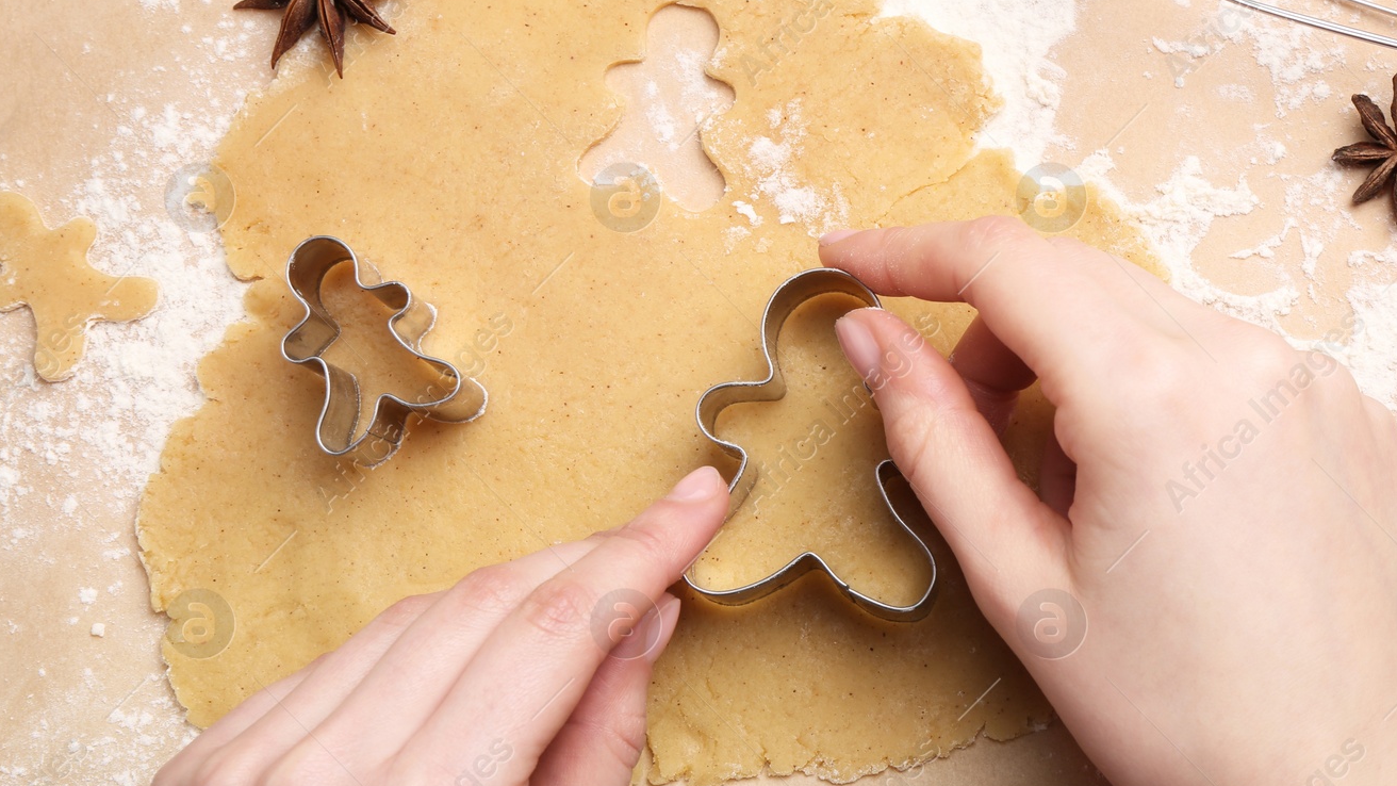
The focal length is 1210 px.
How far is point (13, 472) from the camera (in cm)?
27.5
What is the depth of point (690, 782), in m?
0.260
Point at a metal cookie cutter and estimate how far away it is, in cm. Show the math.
Position in the image: (748, 471)
Edge pixels: (775, 290), (864, 610)
Apparent span = √((864 - 775)² + (610 - 290)²) = 332 px
True span ≈ 7.1 cm
Depth = focal length · true span / apparent span = 1210 · 7.1 / 332 = 25.9 cm
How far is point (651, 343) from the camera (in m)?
0.267
